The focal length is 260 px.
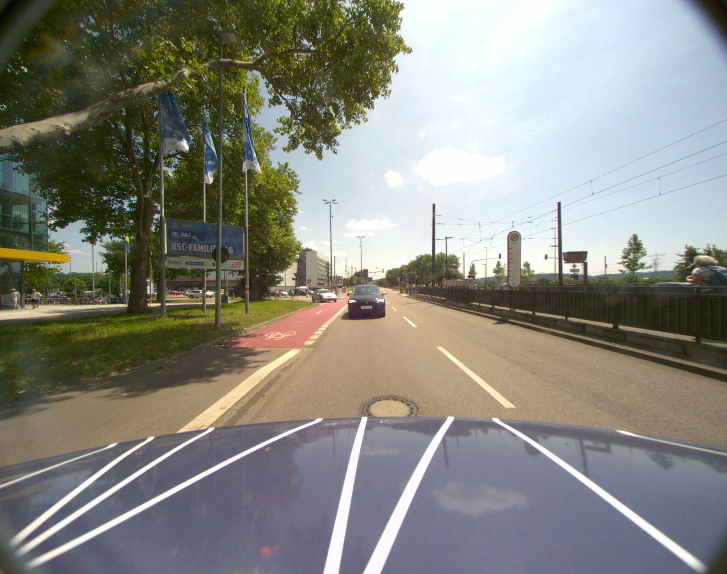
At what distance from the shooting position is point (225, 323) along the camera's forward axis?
10052 millimetres

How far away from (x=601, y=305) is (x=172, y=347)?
10698 mm

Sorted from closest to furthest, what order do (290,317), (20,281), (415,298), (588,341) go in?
(588,341) → (290,317) → (415,298) → (20,281)

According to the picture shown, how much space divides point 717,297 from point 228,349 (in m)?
10.6

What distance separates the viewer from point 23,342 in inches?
283

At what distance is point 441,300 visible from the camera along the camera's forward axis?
62.8 ft

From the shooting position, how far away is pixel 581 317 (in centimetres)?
667

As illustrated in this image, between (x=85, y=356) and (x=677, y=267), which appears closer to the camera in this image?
(x=85, y=356)

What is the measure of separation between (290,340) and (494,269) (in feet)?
237

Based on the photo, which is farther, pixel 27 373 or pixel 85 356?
pixel 85 356

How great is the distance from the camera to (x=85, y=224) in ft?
56.3

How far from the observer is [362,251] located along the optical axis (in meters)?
66.3

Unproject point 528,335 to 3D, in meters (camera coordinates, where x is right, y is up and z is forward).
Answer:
(4.98, -1.40, 7.78)

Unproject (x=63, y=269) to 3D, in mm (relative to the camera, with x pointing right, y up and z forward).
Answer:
(-51426, 3508, 43573)

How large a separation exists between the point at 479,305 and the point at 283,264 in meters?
22.9

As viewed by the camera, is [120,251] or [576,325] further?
[120,251]

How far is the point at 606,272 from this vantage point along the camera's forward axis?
19523 mm

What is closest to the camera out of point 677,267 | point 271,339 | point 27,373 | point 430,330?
point 27,373

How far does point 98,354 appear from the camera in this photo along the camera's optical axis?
5.62 m

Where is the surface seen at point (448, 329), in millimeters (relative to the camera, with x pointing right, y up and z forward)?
(3029, -1457, 9312)

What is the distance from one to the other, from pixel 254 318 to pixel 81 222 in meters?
15.6

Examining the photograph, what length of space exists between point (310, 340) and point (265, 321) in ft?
14.2

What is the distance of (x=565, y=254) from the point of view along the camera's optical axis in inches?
840
